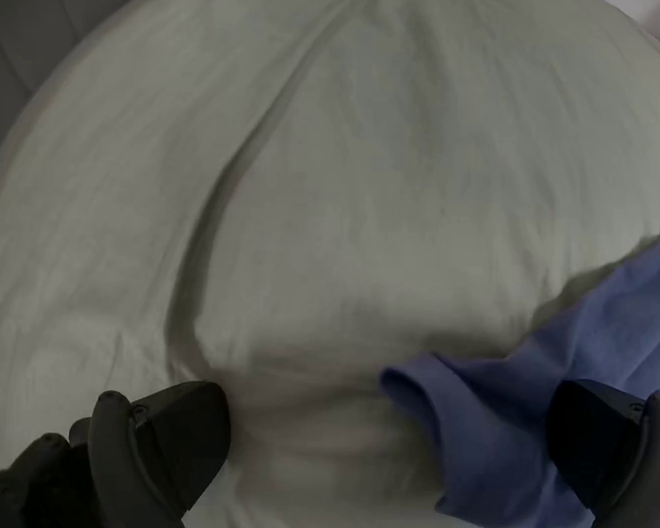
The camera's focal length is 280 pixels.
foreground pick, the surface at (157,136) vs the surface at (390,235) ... The surface at (390,235).
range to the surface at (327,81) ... 11 cm.
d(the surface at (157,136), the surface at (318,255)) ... 10 cm.
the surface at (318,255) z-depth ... 8 cm.
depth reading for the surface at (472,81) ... 10 cm.
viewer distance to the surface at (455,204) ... 8 cm.
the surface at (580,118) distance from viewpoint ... 9 cm.
